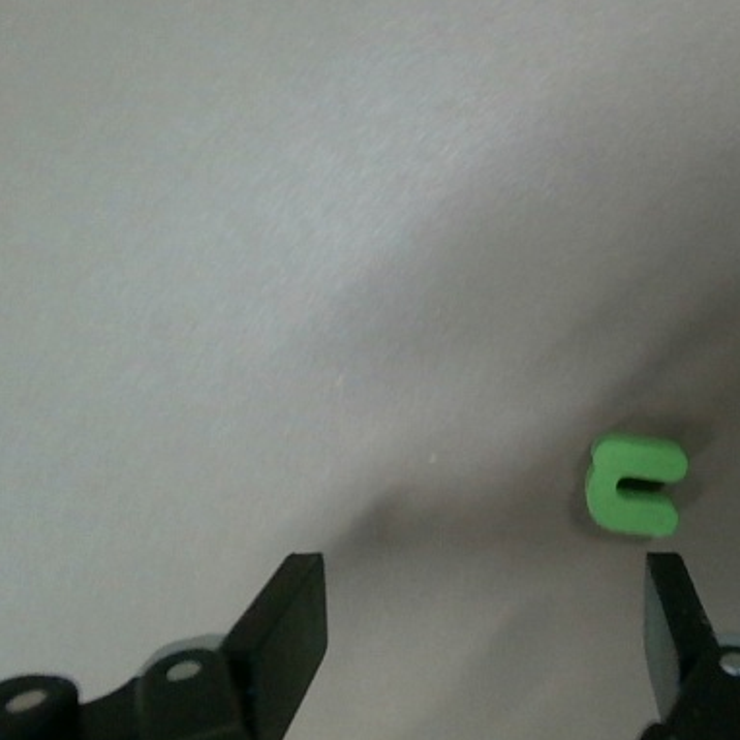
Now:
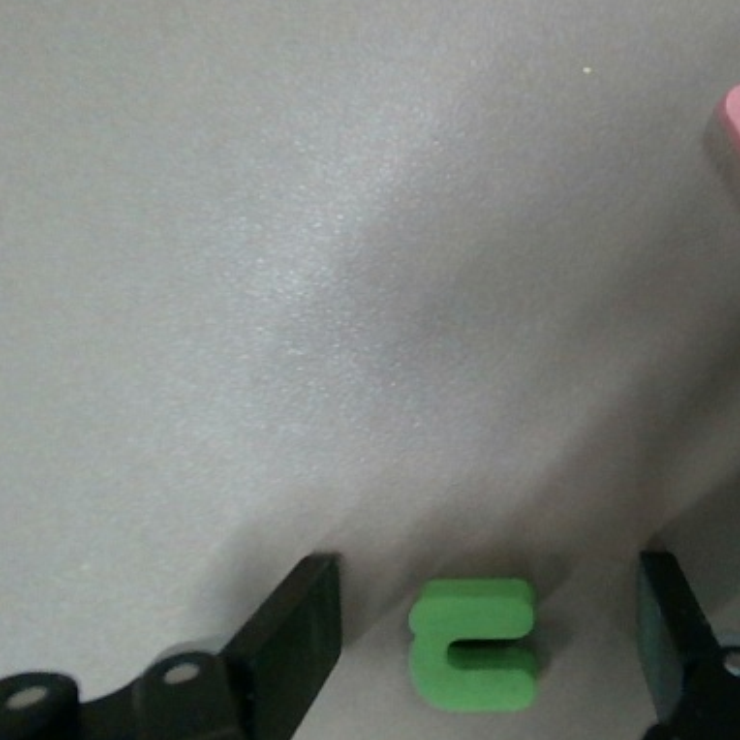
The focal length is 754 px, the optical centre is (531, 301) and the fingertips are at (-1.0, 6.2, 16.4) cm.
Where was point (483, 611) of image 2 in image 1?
[649, 456]
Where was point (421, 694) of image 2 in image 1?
[591, 513]
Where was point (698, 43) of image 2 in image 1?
out of view
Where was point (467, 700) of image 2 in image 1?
[625, 523]
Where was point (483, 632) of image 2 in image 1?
[647, 472]
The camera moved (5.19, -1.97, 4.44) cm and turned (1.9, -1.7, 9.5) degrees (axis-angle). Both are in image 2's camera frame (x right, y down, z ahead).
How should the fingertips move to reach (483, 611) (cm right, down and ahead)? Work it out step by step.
Match in image 1: (649, 456)
Lens distortion: small
With the camera's turn undone = (649, 456) rotated by (-1.9, 1.7, -9.5) degrees = (699, 459)
Disparity in x = 699 - 483 = 216 px
Pixels from centre = 699 - 531 = 168 px
Depth = (focal length · move right - pixels from centre · move ahead) / disparity = (754 · 5.19 - 168 · 4.44) / 216 = (3913.26 - 745.92) / 216 = 3167.34 / 216 = 14.7 cm
Right of the camera = (x - centre x) · depth / focal length = (483 - 531) · 14.7 / 754 = -0.9 cm
Down from the camera = (y - centre y) · depth / focal length = (611 - 301) · 14.7 / 754 = 6.0 cm
Offset = (right, down, depth) - fingertips = (-0.9, 6.0, 14.7) - (-1.0, 6.2, 16.4) = (0.1, -0.2, -1.7) cm
Between the fingers? yes
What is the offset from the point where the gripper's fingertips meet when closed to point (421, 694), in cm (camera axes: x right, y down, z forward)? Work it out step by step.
Match in image 1: (591, 513)
Lens distortion: small
With the camera's turn undone = (591, 513) rotated by (-1.9, 1.7, -9.5) degrees = (651, 526)
Disparity in x = 651 - 421 = 230 px
Pixels from centre = 651 - 531 = 120 px
Depth = (focal length · move right - pixels from centre · move ahead) / disparity = (754 · 5.19 - 120 · 4.44) / 230 = (3913.26 - 532.8) / 230 = 3380.46 / 230 = 14.7 cm
Right of the camera = (x - centre x) · depth / focal length = (421 - 531) · 14.7 / 754 = -2.1 cm
Down from the camera = (y - centre y) · depth / focal length = (694 - 301) · 14.7 / 754 = 7.7 cm
Offset = (right, down, depth) - fingertips = (-2.1, 7.7, 14.7) - (-1.0, 6.2, 16.4) = (-1.1, 1.5, -1.7) cm
Between the fingers? maybe
